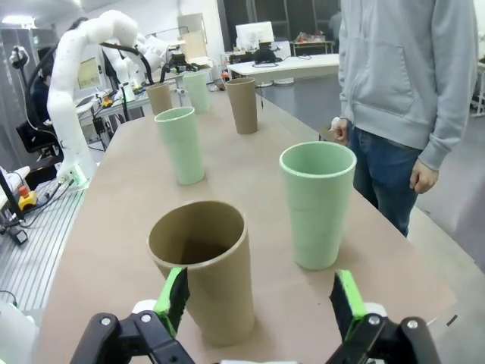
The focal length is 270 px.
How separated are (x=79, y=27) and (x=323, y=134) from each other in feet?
7.259

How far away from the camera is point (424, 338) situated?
69 mm

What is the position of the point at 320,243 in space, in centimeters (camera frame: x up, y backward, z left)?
(-6.3, -32.9, -9.8)

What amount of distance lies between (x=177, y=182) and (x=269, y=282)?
36.0 centimetres

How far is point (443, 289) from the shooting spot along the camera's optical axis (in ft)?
0.936

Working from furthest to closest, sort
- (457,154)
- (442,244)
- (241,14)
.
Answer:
1. (241,14)
2. (457,154)
3. (442,244)

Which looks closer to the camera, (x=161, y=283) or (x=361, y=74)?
(x=161, y=283)

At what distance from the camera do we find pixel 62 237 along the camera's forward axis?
72.8 cm

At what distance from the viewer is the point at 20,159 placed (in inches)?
141.50

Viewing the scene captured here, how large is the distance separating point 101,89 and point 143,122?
97.13 inches

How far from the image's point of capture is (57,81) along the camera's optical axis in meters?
0.775

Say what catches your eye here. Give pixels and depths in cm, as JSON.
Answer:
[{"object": "mint cup", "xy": [317, 203], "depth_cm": 28.9}]

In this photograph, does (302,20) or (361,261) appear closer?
(361,261)

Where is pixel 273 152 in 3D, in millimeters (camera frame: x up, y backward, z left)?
(105, -688, -79)

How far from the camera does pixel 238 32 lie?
15.261ft

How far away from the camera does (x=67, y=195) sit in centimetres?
95.9

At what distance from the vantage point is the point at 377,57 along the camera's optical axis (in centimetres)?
58.1

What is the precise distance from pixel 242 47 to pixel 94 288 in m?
5.414
